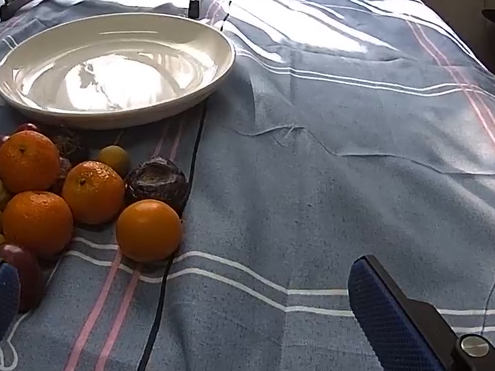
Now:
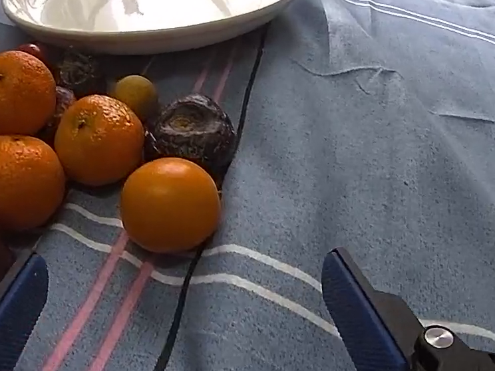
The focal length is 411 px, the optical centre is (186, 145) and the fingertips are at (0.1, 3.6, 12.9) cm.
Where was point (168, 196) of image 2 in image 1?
[148, 223]
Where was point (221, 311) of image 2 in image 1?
[189, 288]
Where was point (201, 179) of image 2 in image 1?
[168, 212]
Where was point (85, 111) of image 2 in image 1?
[84, 172]
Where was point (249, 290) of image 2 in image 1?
[206, 276]
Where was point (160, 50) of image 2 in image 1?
[127, 125]
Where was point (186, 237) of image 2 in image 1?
[162, 249]
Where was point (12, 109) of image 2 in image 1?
[32, 173]
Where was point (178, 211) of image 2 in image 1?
[156, 232]
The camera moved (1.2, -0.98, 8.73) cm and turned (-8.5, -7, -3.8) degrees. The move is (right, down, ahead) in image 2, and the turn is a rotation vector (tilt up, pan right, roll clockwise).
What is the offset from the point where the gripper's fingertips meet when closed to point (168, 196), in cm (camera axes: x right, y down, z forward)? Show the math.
Same point in image 1: (148, 223)
Lens distortion: small
With the camera's turn undone = (148, 223) rotated by (8.5, 7, 3.8) degrees = (196, 160)
Parallax in y = 160 - 196 = -36 px
Pixels from centre = 160 - 145 = 15 px
Depth = (focal length * move down - pixels from centre * move ahead) / parallax = (411 * (-0.98) - 15 * 8.73) / (-36) = (-402.78 - 130.95) / (-36) = -533.73 / (-36) = 14.8 cm
Right of the camera = (x - centre x) * depth / focal length = (168 - 186) * 14.8 / 411 = -0.6 cm
Down from the camera = (y - centre y) * depth / focal length = (196 - 145) * 14.8 / 411 = 1.8 cm
From the fingertips = (right, down, depth) - fingertips = (-0.6, 1.8, 14.8) - (0.1, 3.6, 12.9) = (-0.7, -1.8, 1.9) cm
If I closed now, would that point be between the fingertips? no
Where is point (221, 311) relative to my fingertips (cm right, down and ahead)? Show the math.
Same point in image 1: (189, 288)
Lens distortion: noticeable, but triangulation still works here
With the camera's turn undone = (189, 288) rotated by (8.5, 7, 3.8) degrees = (231, 225)
Parallax in y = 225 - 311 = -86 px
Pixels from centre = 225 - 145 = 80 px
Depth = (focal length * move down - pixels from centre * move ahead) / parallax = (411 * (-0.98) - 80 * 8.73) / (-86) = (-402.78 - 698.4) / (-86) = -1101.18 / (-86) = 12.8 cm
Right of the camera: about 1.1 cm
Down from the camera: about 5.5 cm
From the fingertips = (right, down, depth) - fingertips = (1.1, 5.5, 12.8) - (0.1, 3.6, 12.9) = (1.0, 1.9, -0.1) cm
If I closed now, would that point be between the fingertips? maybe
